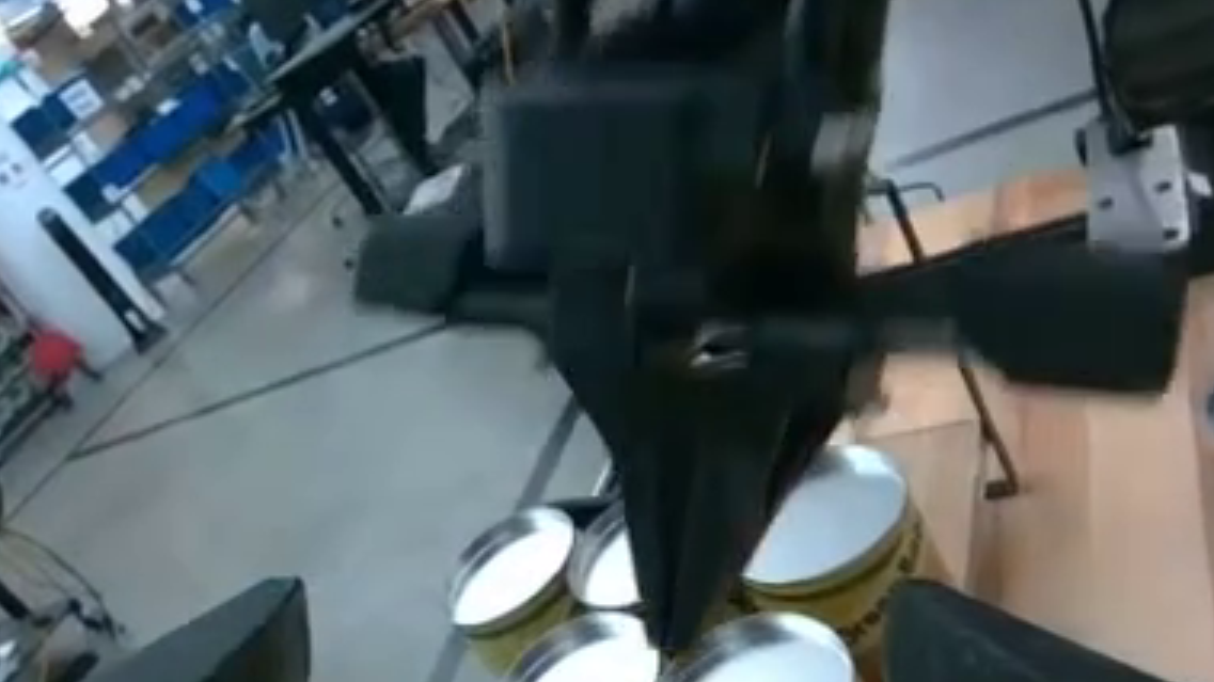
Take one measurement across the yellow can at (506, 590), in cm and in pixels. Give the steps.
Real size ~ 6.2 cm
Opposite edges: (462, 630), (575, 530)
Size in the image = sqrt((575 - 462)**2 + (630 - 530)**2) = 151 px
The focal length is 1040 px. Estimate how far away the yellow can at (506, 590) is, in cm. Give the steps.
Depth = focal length * real size / size in the image = 1040 * 6.2 / 151 = 42.7 cm
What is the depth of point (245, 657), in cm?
8.6
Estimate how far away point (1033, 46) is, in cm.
298.7
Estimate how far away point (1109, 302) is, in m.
0.185
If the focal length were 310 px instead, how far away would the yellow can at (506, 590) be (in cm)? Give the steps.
Depth = focal length * real size / size in the image = 310 * 6.2 / 151 = 12.7 cm
